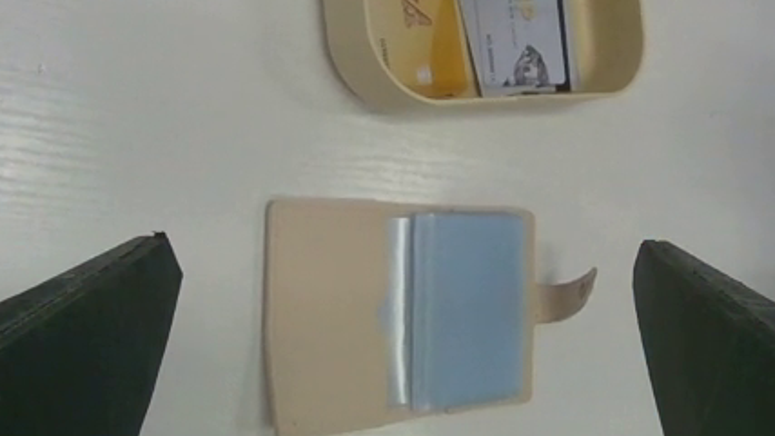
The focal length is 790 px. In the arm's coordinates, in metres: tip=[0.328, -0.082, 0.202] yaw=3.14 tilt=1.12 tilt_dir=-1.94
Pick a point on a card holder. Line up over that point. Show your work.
Card holder: at (407, 302)
Going straight down, the gripper lands at: (121, 252)
Offset right in the picture: about 0.136 m
Offset up in the picture: about -0.023 m
Picture right, in the arm's axes = (cos(yaw), sin(yaw)) = (cos(3.14), sin(3.14)) = (-1.000, 0.002)
Picture up, in the arm's axes = (-sin(yaw), cos(yaw)) = (-0.002, -1.000)
Move = offset right * picture right + offset up * picture up = 0.136 * (-1.000, 0.002) + (-0.023) * (-0.002, -1.000) = (-0.136, 0.023) m
Goal = tip + move = (0.328, -0.082) + (-0.136, 0.023) = (0.192, -0.059) m
Length of the move = sqrt((-0.136)^2 + 0.023^2) = 0.138 m
Lined up before moving (within 0.02 m)? 0.138 >= 0.02, so no
